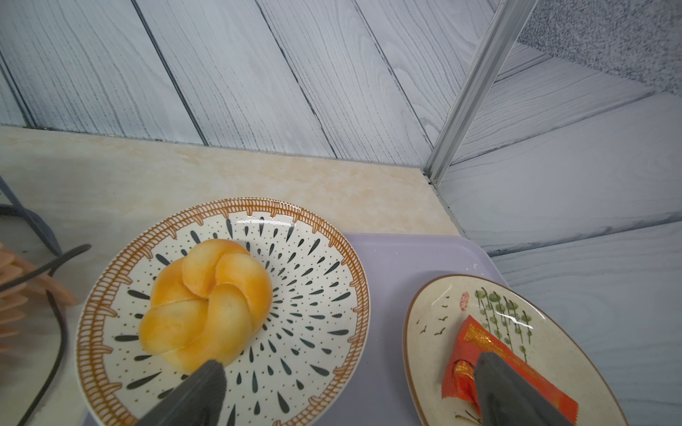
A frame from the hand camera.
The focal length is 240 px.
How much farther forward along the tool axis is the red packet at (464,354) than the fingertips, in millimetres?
approximately 70 mm
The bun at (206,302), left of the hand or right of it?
left
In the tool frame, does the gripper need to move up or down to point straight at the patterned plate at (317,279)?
down
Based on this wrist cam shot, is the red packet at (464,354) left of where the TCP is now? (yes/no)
no
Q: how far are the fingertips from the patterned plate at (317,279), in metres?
approximately 0.136 m
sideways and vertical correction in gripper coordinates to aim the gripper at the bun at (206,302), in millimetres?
left 96 mm, down 34 mm
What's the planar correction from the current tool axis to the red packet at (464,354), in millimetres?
right 103 mm, down 86 mm
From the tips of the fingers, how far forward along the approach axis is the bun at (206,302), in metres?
approximately 0.068 m
